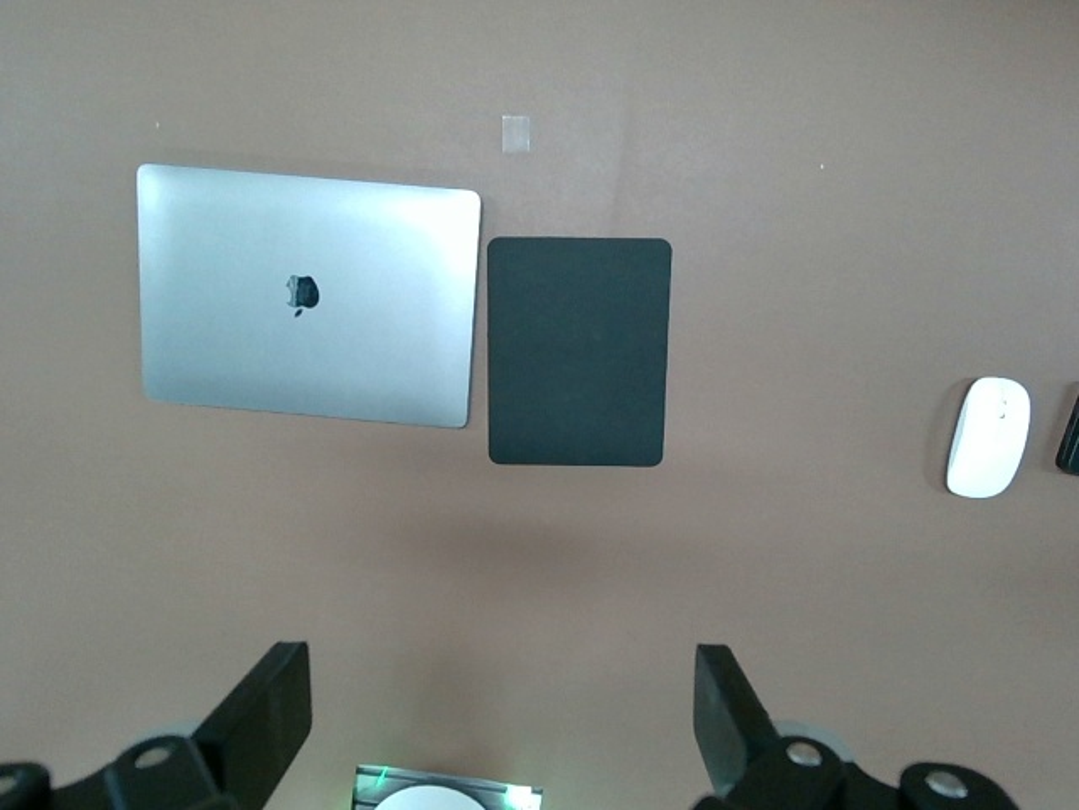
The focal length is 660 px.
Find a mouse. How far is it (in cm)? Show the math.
Pixel: (995, 417)
Edges: (976, 496), (1004, 379)
Span in pixels = sqrt((1004 - 976)**2 + (496 - 379)**2) = 120 px
Physical span ~ 10.9 cm
Distance = focal length * physical span / span in pixels = 660 * 10.9 / 120 = 60.0 cm
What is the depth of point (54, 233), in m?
0.59
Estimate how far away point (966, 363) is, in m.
0.59
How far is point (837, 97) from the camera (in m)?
0.55
